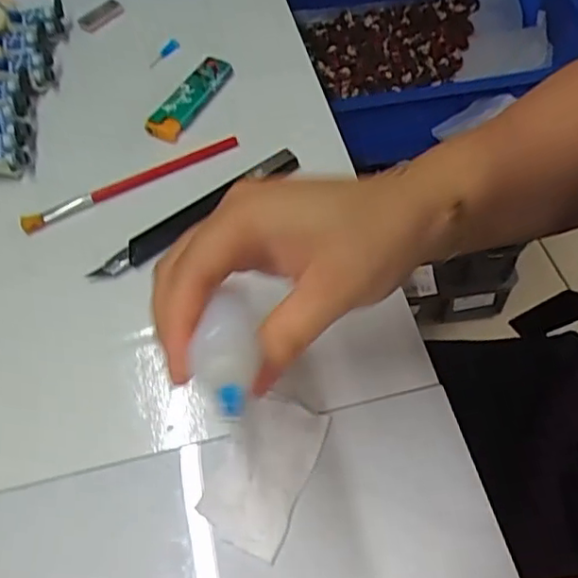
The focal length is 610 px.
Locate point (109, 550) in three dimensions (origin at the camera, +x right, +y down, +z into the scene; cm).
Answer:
(-8.4, 12.2, 28.5)

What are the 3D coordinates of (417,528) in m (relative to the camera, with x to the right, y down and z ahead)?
(0.059, 0.110, 0.282)

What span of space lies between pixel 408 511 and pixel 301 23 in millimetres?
1022

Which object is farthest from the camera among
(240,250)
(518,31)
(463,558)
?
(518,31)

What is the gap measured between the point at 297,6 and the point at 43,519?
1013mm

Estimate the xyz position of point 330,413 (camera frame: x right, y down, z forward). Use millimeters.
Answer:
(21, 62, 307)

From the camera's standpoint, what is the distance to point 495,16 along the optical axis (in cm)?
111.2

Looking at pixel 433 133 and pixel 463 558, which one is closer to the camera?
pixel 463 558

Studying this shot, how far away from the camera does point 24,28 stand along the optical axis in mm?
449

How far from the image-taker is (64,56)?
0.453 metres

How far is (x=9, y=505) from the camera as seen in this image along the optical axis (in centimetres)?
29.2

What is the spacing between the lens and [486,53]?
1.054 m

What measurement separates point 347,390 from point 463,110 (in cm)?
67.9

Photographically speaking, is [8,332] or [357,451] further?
[8,332]

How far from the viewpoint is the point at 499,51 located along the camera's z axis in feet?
3.441

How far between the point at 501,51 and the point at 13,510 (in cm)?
104.5

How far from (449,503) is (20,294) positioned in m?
0.261

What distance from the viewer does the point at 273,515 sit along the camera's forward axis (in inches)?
11.04

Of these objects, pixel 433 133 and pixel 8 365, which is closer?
pixel 8 365

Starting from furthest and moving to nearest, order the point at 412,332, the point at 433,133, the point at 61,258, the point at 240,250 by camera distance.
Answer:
the point at 433,133
the point at 61,258
the point at 412,332
the point at 240,250

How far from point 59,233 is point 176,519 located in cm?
18.5

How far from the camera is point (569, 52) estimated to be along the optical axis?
105.0 centimetres

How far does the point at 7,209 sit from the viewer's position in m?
0.381
